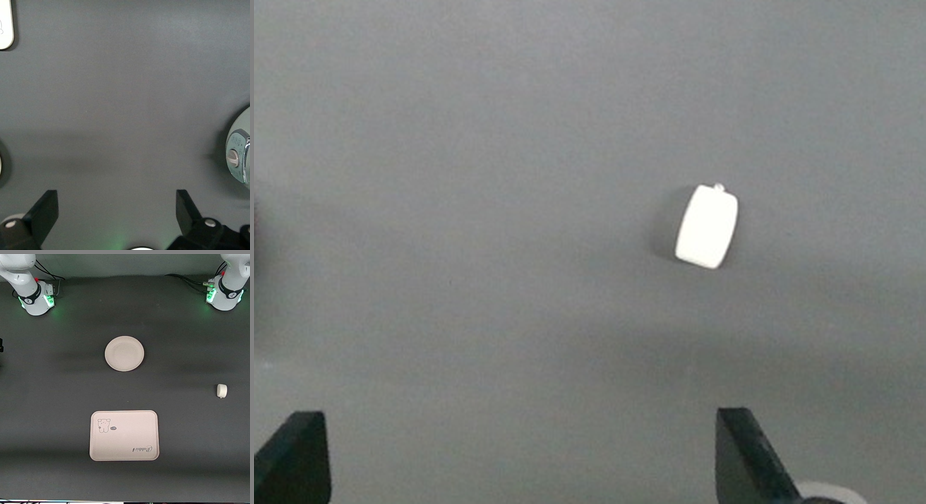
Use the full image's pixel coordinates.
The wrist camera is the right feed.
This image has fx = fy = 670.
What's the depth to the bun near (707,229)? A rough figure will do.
About 53 cm
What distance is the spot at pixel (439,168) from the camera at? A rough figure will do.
About 55 cm
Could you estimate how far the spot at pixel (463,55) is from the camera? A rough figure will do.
About 53 cm
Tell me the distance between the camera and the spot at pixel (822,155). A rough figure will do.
About 54 cm
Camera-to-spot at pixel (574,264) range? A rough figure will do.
About 57 cm
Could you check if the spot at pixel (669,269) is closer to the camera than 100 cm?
Yes
